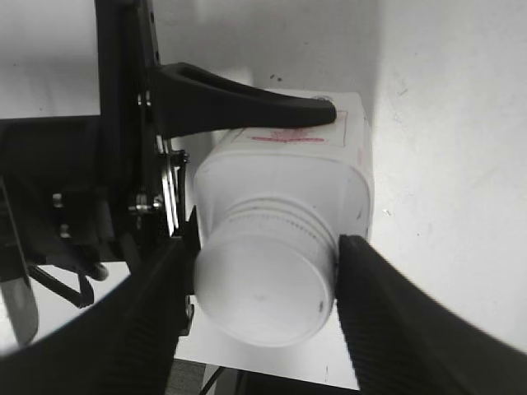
Please work out how wide the cap is. Report lengths in cm. No need to be exact. Tell me briefly.

Probably around 4 cm.

